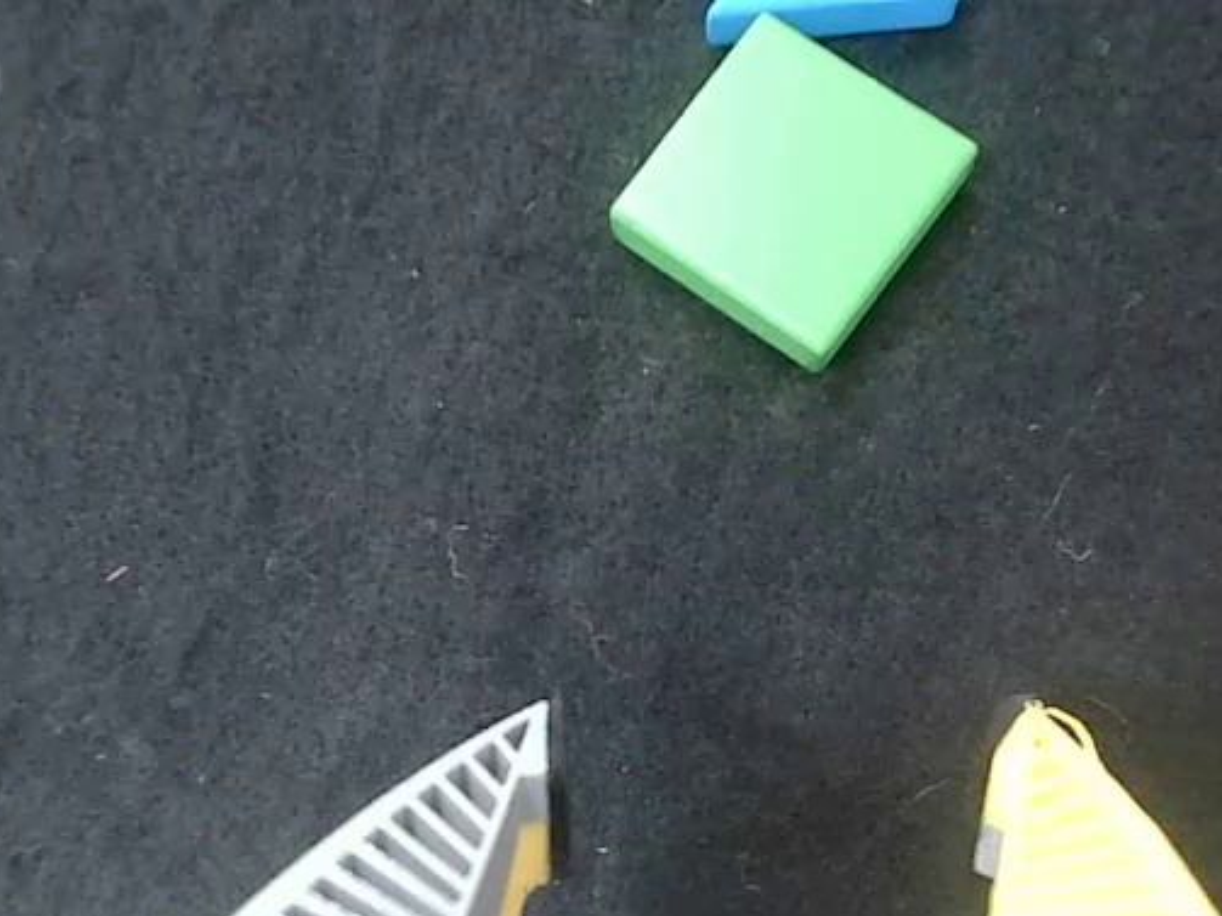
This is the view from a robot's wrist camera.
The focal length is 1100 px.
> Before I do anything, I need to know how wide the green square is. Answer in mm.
about 35 millimetres
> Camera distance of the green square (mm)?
about 147 millimetres
